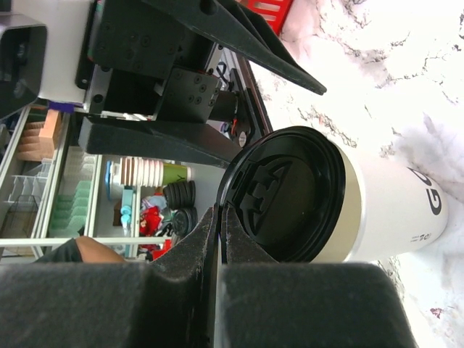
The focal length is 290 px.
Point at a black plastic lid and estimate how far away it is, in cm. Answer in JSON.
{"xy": [283, 184], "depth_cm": 16.8}
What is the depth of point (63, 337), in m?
0.029
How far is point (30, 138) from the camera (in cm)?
225.2
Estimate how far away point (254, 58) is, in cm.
15.8
